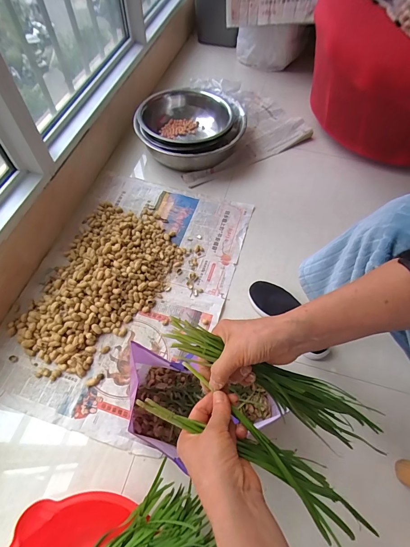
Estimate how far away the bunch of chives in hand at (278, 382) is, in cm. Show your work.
Endpoints: (172, 328), (382, 433)
True size ~ 28.0 cm
Apparent size = sqrt((382 - 172)**2 + (433 - 328)**2) = 235 px
Focal length ~ 310 px
Depth = focal length * true size / apparent size = 310 * 28.0 / 235 = 36.9 cm
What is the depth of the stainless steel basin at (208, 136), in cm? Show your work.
Endpoints: (133, 125), (246, 125)
True size ~ 38.8 cm
Apparent size = 246 - 133 = 113 px
Depth = focal length * true size / apparent size = 310 * 38.8 / 113 = 106.4 cm
